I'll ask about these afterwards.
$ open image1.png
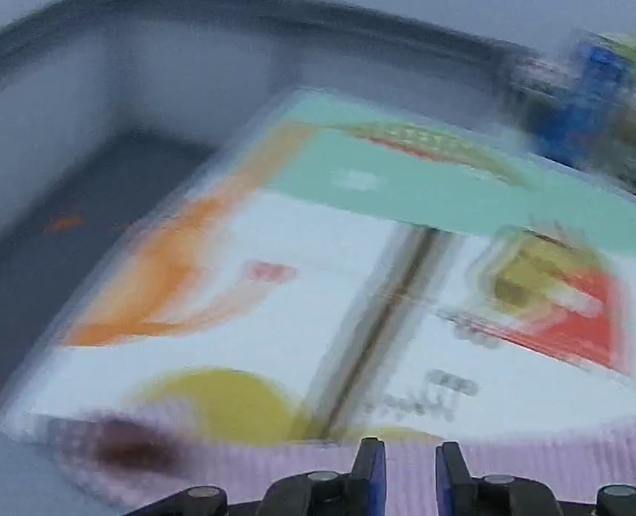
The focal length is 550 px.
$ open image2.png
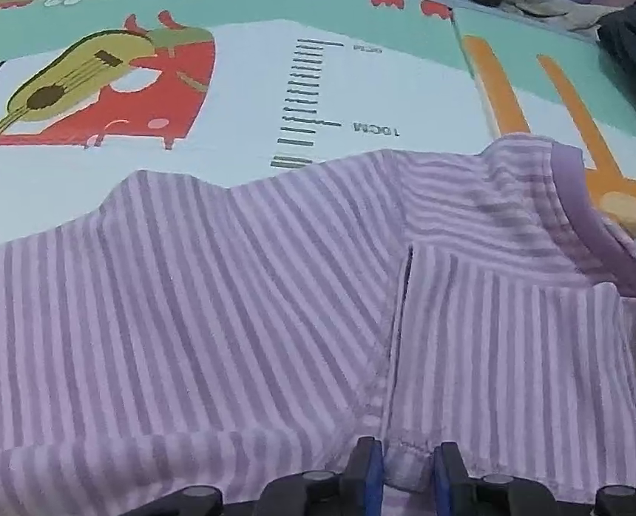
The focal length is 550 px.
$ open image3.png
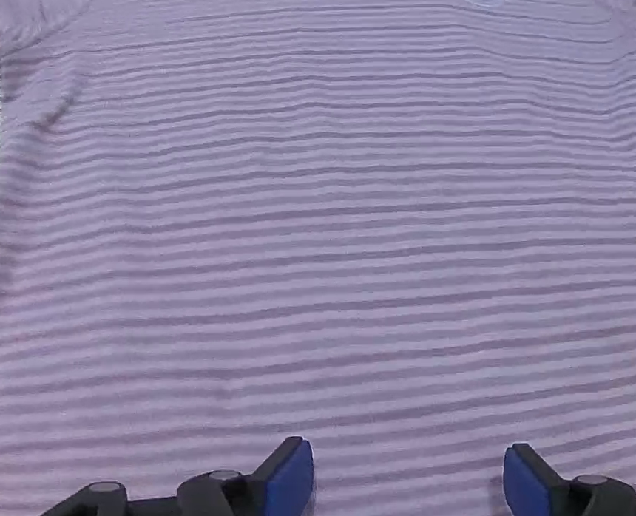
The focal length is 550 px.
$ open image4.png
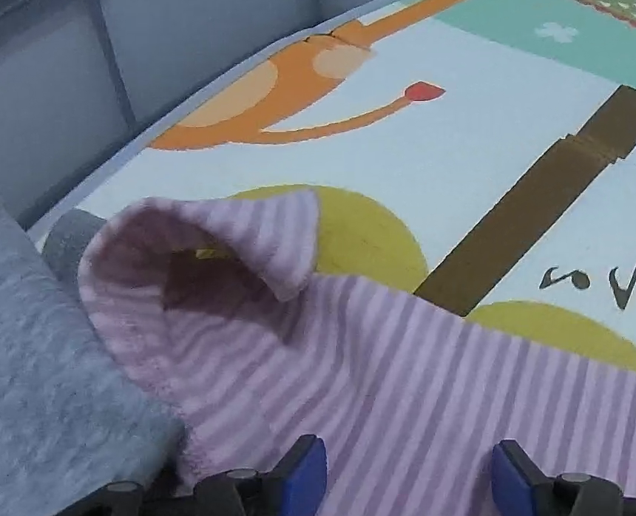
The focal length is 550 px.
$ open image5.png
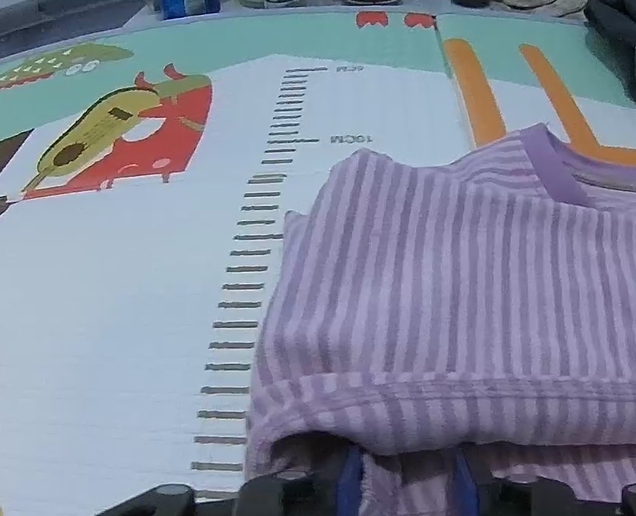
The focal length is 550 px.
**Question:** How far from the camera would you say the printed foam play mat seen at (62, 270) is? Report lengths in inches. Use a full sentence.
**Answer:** The distance between the lens and the printed foam play mat seen at (62, 270) is 10.9 inches.

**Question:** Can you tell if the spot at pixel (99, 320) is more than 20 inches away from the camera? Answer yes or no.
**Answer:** no

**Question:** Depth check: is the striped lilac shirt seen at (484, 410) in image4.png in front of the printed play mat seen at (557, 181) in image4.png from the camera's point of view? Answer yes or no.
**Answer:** yes

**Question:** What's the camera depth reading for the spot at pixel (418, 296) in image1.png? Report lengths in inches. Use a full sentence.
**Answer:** The camera depth at the spot at pixel (418, 296) in image1.png is 17.1 inches.

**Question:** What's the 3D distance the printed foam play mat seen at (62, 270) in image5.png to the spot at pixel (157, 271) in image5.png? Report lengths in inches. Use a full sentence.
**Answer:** distance from the printed foam play mat seen at (62, 270) in image5.png to the spot at pixel (157, 271) in image5.png is roughly 2.4 inches

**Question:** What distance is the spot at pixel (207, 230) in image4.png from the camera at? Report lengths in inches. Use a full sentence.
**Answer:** From where the picture was taken, the spot at pixel (207, 230) in image4.png is about 6.3 inches away.

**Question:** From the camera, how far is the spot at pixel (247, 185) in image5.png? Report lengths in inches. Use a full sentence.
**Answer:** Seen from the camera, the spot at pixel (247, 185) in image5.png lies at a depth of 12.2 inches.

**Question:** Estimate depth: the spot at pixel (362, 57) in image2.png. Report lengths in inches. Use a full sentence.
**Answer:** Along the camera's viewing axis, the spot at pixel (362, 57) in image2.png is 15.3 inches out.

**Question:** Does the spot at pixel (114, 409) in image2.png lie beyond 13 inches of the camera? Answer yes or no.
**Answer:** no

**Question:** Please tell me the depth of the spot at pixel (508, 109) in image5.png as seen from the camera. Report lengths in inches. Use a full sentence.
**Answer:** The depth of the spot at pixel (508, 109) in image5.png is 15.0 inches.

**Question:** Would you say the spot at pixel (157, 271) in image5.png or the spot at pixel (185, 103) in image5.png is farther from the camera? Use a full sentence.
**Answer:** Comparing the spot at pixel (185, 103) in image5.png and the spot at pixel (157, 271) in image5.png, the more distant object is the spot at pixel (185, 103) in image5.png.

